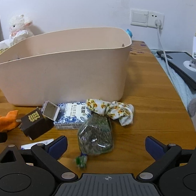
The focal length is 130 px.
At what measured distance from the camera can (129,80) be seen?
1.086 ft

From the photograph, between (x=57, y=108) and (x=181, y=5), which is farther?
(x=181, y=5)

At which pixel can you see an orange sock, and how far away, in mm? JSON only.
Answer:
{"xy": [5, 120], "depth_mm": 216}

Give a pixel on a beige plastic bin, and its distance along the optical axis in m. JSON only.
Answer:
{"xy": [66, 67], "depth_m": 0.194}

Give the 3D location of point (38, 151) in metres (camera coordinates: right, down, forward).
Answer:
(-0.042, 0.036, 0.079)

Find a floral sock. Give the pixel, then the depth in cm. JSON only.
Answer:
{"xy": [112, 110], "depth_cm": 20.1}

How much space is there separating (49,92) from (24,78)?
5.4 centimetres

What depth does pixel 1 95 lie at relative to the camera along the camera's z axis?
324mm

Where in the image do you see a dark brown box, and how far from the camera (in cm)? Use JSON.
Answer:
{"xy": [35, 124], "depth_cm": 19.7}

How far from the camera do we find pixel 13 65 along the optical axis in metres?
0.19

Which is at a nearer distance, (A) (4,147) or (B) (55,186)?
(B) (55,186)

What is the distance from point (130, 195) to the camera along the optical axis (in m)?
0.04

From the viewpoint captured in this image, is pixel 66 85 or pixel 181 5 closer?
pixel 66 85

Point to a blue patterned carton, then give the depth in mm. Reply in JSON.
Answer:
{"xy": [72, 115], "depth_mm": 217}

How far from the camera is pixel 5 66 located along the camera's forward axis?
7.45 inches

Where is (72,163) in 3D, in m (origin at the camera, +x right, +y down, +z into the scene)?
(-0.039, 0.094, 0.174)

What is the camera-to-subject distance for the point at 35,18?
583 millimetres

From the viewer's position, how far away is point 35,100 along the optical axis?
24.8cm

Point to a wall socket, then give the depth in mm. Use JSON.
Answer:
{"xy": [147, 18], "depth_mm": 551}

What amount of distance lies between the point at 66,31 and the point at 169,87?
32.2 cm

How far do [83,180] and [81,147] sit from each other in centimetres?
13.1

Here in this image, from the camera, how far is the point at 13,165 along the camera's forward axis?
57 mm

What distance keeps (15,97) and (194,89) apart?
1.835 ft
